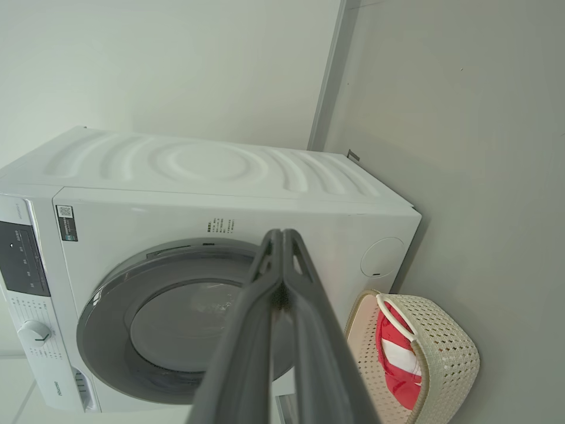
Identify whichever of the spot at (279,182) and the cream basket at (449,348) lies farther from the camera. Measured from the camera, the farther of the spot at (279,182) and the cream basket at (449,348) is the spot at (279,182).
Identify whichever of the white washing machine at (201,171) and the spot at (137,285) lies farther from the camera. Measured from the camera, the farther of the white washing machine at (201,171) and the spot at (137,285) is the white washing machine at (201,171).
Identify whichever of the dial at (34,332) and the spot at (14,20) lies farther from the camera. Measured from the camera, the farther of the dial at (34,332) and the spot at (14,20) is the spot at (14,20).
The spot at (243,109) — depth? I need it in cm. The depth of the spot at (243,109) is 99.5 cm.
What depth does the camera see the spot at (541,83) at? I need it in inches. The camera sees the spot at (541,83) at a depth of 18.0 in.
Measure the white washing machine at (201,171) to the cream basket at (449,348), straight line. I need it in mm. The real-world distance between the white washing machine at (201,171) and the cream basket at (449,348) is approximately 575 mm.
